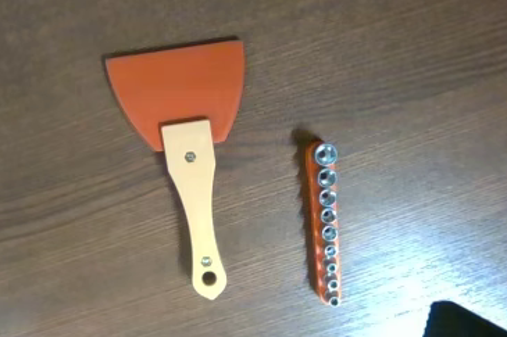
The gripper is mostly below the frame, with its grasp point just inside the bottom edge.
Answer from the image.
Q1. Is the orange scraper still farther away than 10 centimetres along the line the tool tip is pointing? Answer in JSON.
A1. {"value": true}

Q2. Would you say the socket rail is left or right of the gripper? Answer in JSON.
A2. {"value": "right"}

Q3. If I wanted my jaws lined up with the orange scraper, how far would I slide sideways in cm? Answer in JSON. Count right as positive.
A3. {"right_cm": -1.3}

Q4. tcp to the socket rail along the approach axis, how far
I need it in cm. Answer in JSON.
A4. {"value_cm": 20.6}

